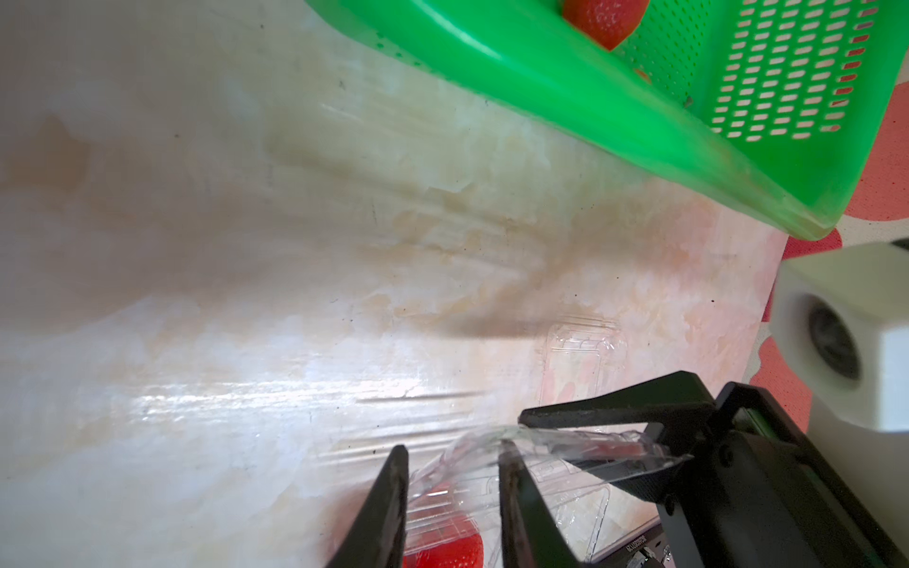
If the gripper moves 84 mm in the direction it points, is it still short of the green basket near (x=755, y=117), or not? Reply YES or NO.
YES
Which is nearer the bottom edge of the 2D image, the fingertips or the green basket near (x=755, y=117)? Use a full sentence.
The fingertips are closer to the bottom edge than the green basket near (x=755, y=117).
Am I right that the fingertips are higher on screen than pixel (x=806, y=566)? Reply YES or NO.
YES.
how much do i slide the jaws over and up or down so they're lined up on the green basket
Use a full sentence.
In the plane normal to the approach direction, the tool must move to align with the green basket by 223 mm to the right and 82 mm up.
